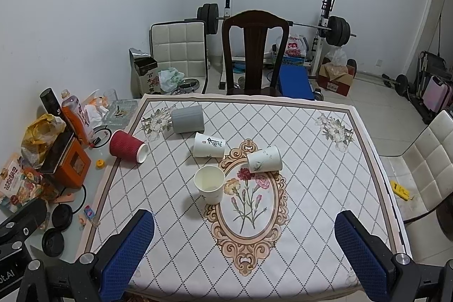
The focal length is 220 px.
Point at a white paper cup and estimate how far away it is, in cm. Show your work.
Pixel: (266, 160)
Opposite edges: (248, 161), (281, 157)
Apparent size = sqrt((281 - 248)^2 + (161 - 157)^2) = 33 px
True size: about 9.0 cm
Distance from the camera = focal length * true size / apparent size = 220 * 9.0 / 33 = 60.0 cm
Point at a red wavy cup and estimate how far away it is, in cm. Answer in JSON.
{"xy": [128, 147], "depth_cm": 58.8}
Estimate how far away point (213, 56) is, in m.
2.50
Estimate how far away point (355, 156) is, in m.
0.69
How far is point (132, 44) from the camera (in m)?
1.11
